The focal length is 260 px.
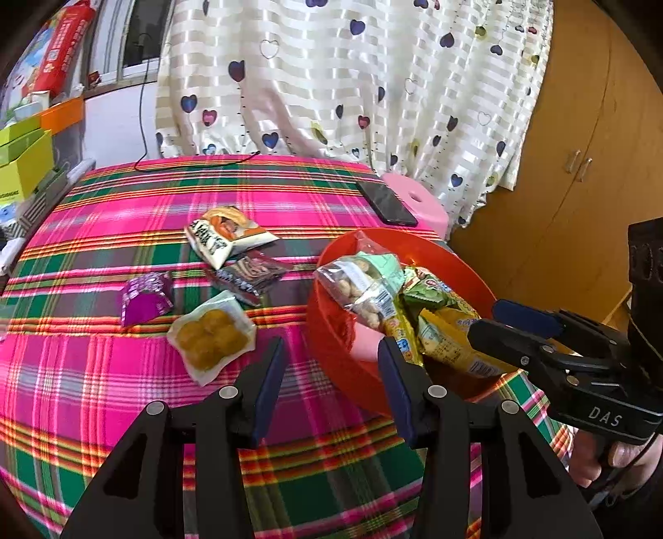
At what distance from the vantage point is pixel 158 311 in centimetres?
20.0

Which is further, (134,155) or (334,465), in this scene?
(134,155)

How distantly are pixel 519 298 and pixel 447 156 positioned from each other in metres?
0.624

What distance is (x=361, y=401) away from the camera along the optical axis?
18.6 centimetres

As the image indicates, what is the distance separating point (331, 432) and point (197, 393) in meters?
0.110

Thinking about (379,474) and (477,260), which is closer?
(379,474)

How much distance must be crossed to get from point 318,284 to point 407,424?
156 millimetres

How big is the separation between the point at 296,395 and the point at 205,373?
0.076 metres

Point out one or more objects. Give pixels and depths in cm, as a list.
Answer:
- table [124, 373]: 15.5 cm

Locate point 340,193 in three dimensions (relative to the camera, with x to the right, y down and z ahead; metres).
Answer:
(0.021, -0.165, 0.480)

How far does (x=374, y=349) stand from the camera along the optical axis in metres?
0.199

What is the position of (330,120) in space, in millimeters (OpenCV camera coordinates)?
(1, -436, 610)

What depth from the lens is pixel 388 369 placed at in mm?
100

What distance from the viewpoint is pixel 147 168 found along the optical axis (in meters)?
0.422

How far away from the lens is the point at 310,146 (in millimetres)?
614

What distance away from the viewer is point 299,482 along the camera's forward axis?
0.458 feet

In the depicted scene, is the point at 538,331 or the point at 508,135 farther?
the point at 508,135

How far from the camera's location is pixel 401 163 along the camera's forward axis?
791 mm
